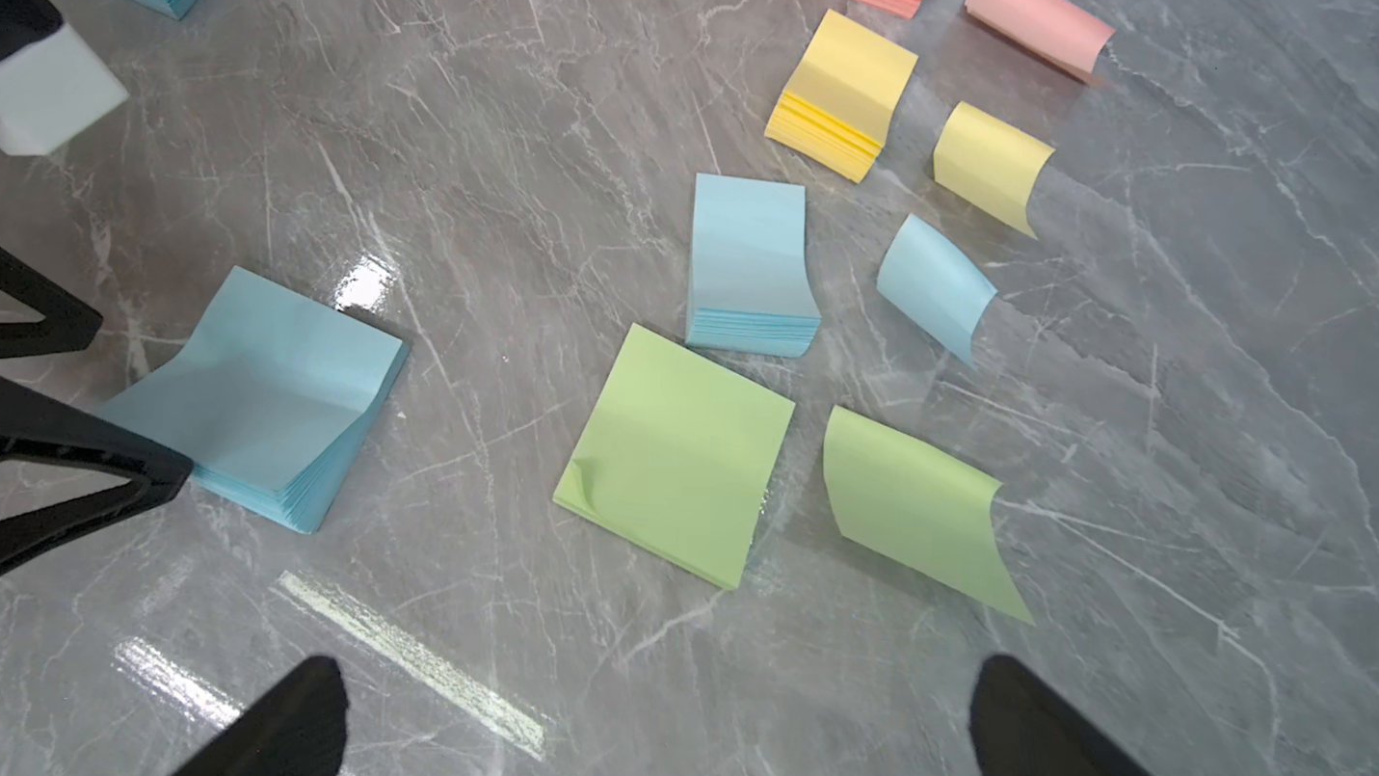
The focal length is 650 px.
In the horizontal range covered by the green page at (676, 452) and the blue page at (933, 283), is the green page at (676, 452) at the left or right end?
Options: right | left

left

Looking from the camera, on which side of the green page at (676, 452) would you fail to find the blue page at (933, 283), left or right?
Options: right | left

left

